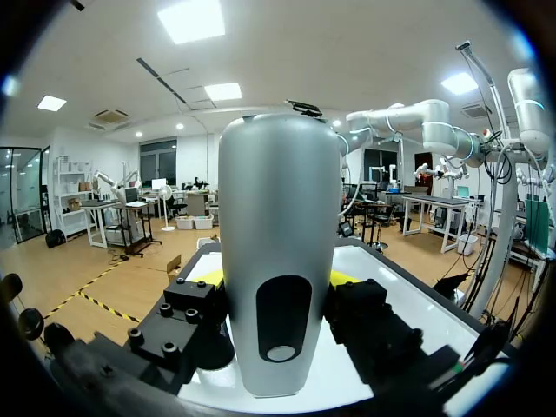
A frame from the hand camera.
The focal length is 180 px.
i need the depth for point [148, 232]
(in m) 2.885
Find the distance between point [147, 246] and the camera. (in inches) 95.3
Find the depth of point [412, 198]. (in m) 2.632
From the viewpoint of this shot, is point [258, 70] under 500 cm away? Yes
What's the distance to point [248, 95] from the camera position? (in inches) 118.4
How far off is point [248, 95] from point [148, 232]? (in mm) 3254
